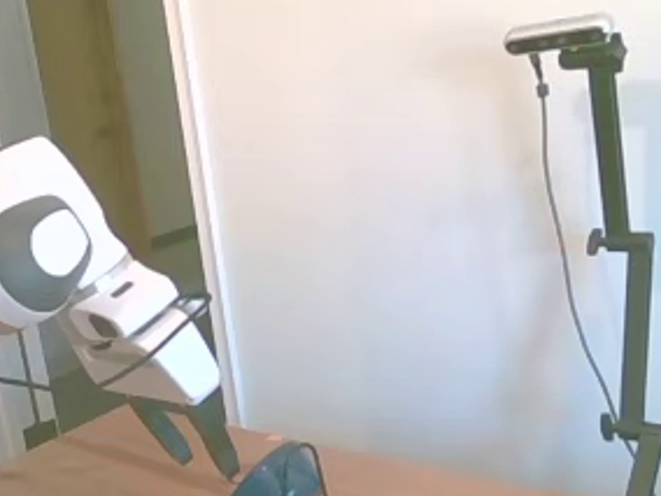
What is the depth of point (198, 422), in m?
0.81
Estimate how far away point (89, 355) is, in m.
0.90
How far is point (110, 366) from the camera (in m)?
0.86
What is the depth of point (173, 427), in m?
0.91
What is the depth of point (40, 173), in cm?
74.9
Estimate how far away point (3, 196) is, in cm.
71.6
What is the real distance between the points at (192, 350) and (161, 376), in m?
0.04
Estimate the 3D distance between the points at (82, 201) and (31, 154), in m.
0.06
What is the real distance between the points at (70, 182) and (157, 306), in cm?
12.8
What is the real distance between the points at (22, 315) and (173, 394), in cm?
15.8
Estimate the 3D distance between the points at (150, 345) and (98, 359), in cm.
14.5
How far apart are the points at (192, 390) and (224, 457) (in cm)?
10.5
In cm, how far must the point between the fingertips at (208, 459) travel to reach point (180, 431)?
4.7
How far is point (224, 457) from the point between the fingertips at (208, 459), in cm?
5.2
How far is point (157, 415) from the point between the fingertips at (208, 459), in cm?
6.7
